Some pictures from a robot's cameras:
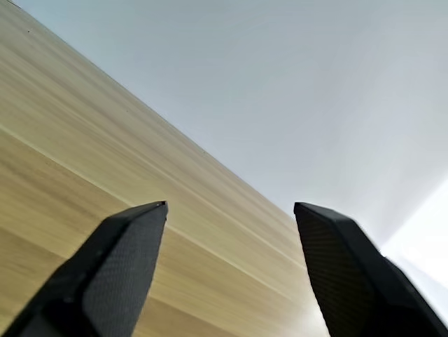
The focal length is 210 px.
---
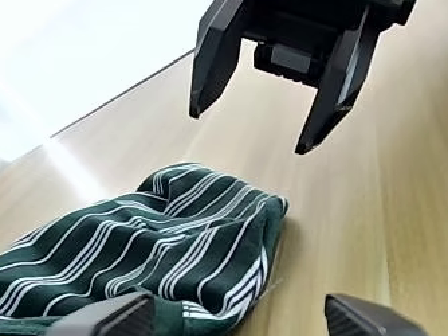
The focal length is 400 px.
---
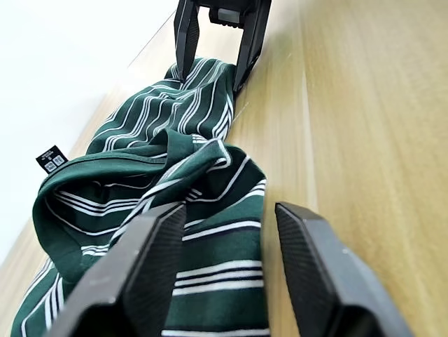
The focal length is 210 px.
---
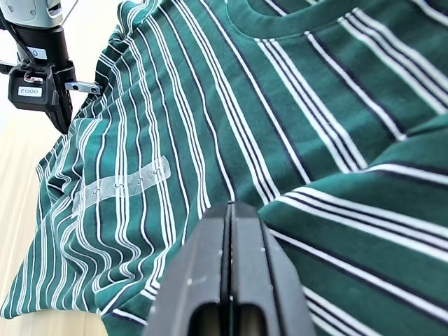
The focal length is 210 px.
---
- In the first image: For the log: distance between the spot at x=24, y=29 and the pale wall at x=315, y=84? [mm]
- Going straight from the spot at x=24, y=29 to the pale wall at x=315, y=84 covers 663 millimeters.
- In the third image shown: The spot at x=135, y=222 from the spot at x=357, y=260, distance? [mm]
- Taking depth into account, the spot at x=135, y=222 and the spot at x=357, y=260 are 71 millimeters apart.
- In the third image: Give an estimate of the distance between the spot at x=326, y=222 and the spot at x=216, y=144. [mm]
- The distance separating the spot at x=326, y=222 and the spot at x=216, y=144 is roughly 73 millimeters.
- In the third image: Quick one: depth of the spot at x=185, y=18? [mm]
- From the lens, the spot at x=185, y=18 is about 197 millimeters away.
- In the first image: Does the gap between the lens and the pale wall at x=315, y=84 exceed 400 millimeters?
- Yes.
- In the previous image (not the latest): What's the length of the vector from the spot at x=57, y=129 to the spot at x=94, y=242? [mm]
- The Euclidean distance from the spot at x=57, y=129 to the spot at x=94, y=242 measures 683 millimeters.
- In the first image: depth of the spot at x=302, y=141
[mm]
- Relative to the camera, the spot at x=302, y=141 sits at a depth of 663 millimeters.
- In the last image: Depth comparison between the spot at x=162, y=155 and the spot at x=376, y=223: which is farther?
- Comparing how far the spot at x=162, y=155 and the spot at x=376, y=223 are from the camera, the farther is the spot at x=162, y=155.
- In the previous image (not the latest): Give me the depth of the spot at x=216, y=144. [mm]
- From where the picture was taken, the spot at x=216, y=144 is about 123 millimeters away.
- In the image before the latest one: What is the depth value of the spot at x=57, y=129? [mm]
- In camera coordinates, the spot at x=57, y=129 has a depth of 663 millimeters.
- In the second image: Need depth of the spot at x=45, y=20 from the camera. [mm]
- The camera sees the spot at x=45, y=20 at a depth of 846 millimeters.
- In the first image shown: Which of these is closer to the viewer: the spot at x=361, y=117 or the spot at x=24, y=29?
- For the spot at x=361, y=117 versus the spot at x=24, y=29, closer to the camera is the spot at x=24, y=29.
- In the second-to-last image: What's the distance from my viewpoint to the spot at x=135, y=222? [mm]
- The z-distance from the camera to the spot at x=135, y=222 is 75 millimeters.
